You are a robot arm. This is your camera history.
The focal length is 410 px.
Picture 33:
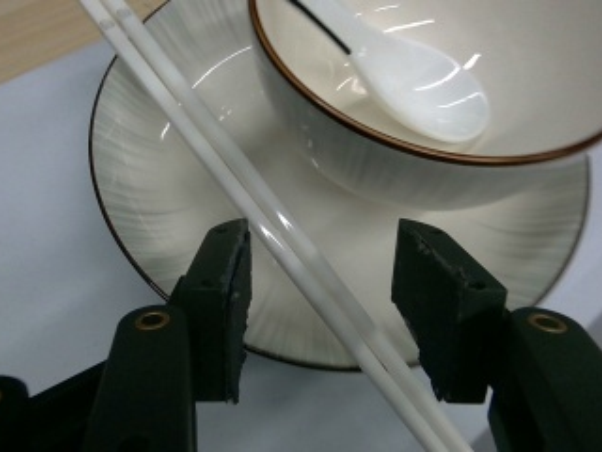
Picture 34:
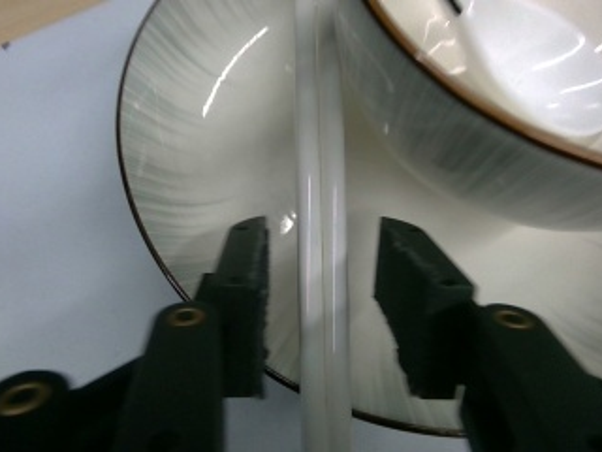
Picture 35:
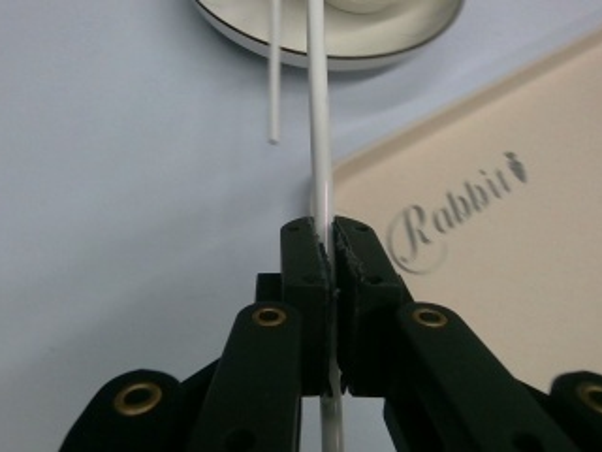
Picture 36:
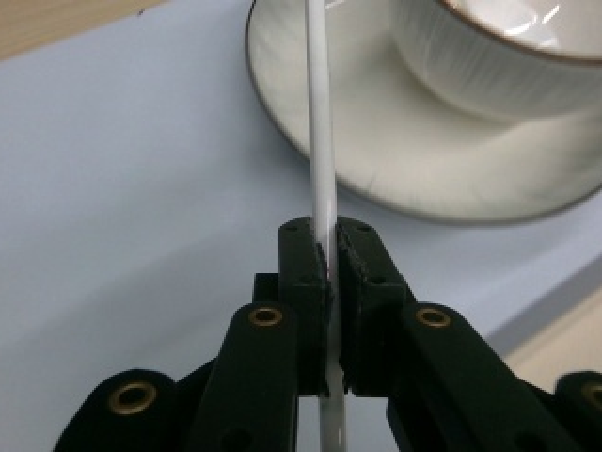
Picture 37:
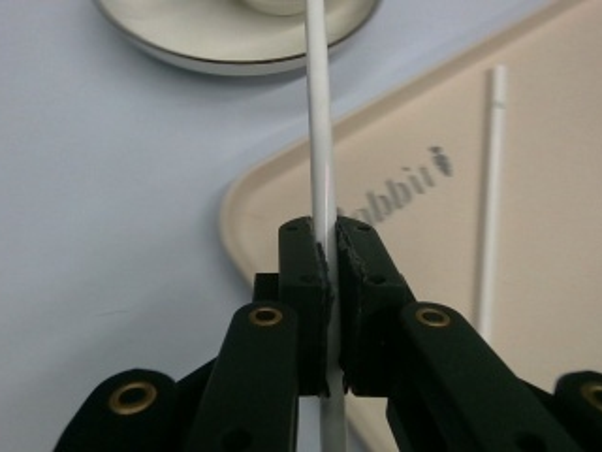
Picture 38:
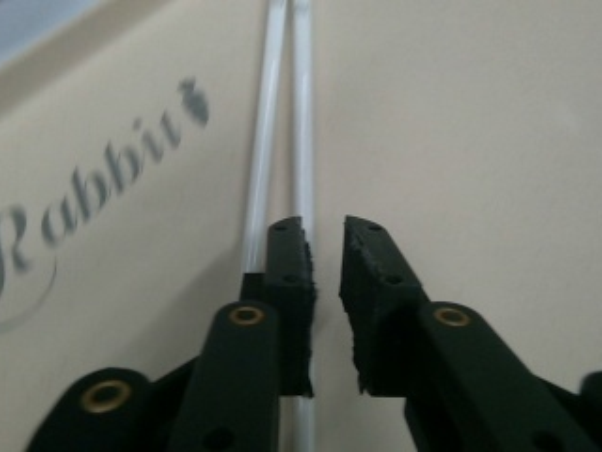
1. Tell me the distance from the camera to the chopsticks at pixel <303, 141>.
14.6 centimeters.
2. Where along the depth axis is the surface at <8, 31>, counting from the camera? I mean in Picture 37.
25.2 centimeters.
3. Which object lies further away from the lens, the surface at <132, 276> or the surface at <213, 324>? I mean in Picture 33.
The surface at <132, 276>.
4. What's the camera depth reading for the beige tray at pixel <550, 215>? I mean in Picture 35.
22.4 centimeters.
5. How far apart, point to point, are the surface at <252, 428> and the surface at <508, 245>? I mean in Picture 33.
11.1 centimeters.
